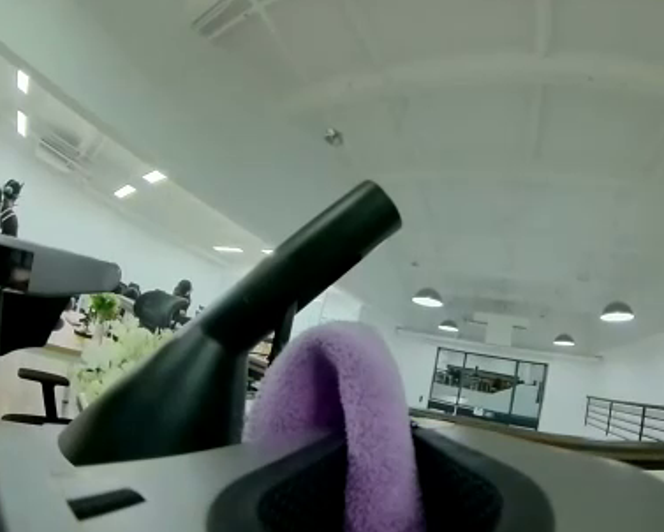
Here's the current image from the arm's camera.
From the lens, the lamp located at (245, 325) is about 16.7 cm away.
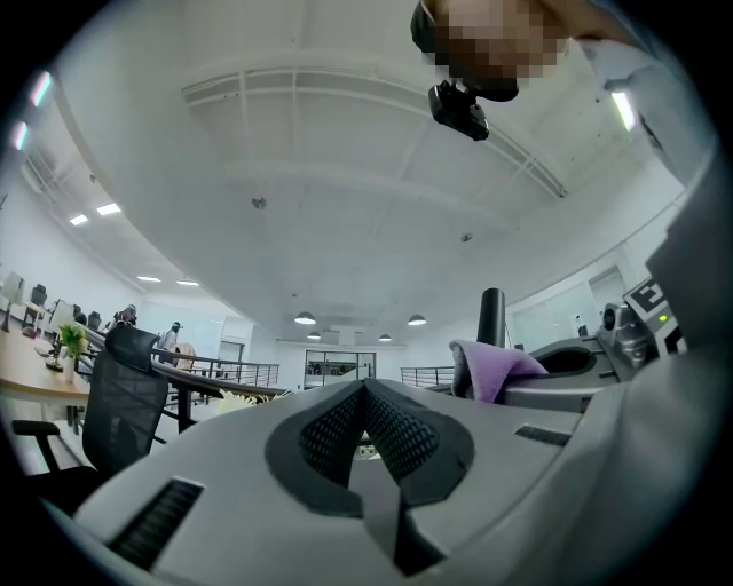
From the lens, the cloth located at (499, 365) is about 10.5 cm away.
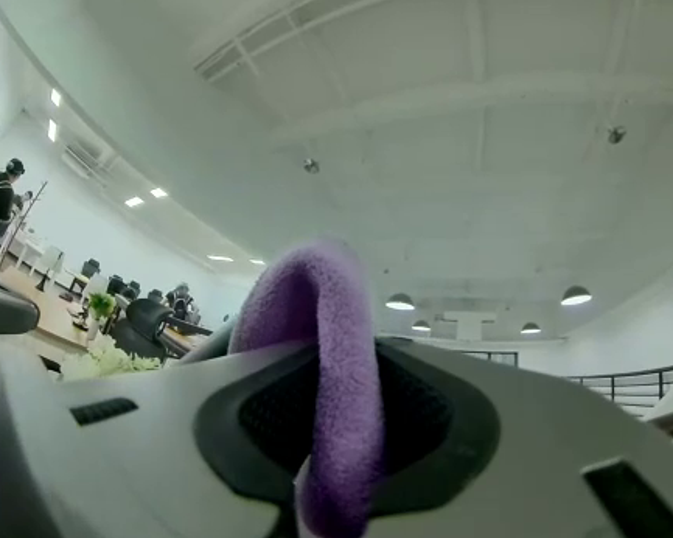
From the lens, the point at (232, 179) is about 264.7 cm away.
